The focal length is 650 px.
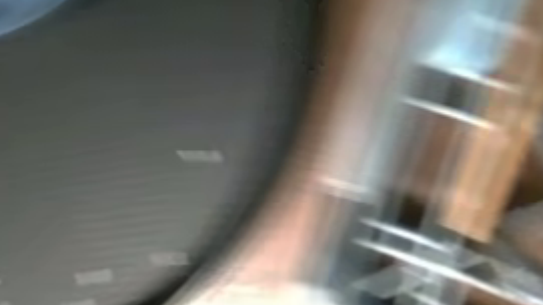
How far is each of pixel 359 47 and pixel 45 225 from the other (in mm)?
171

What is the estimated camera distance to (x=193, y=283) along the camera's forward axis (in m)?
0.296

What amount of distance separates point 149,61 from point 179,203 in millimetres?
67

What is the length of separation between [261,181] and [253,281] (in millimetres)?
47

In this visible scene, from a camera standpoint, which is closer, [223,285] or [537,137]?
[537,137]

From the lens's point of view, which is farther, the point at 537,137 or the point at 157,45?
the point at 157,45

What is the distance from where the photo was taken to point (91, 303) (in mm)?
307

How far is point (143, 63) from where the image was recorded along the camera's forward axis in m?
0.299

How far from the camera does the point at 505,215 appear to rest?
268mm

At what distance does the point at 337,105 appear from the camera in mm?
288

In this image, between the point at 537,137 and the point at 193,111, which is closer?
the point at 537,137

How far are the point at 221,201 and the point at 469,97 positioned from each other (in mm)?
113

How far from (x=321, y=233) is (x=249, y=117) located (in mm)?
60

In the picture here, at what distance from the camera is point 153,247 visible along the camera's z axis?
0.988 feet

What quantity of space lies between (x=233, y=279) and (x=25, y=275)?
107 millimetres

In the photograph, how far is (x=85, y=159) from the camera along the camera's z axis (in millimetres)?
306

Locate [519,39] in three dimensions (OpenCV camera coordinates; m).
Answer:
(0.092, -0.042, 0.258)

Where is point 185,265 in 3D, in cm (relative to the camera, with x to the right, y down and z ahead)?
(-4.1, 5.3, 29.8)

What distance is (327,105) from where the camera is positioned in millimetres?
288

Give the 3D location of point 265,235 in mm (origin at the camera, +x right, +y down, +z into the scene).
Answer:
(-3, 38, 295)

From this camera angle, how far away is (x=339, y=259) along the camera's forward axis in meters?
0.277
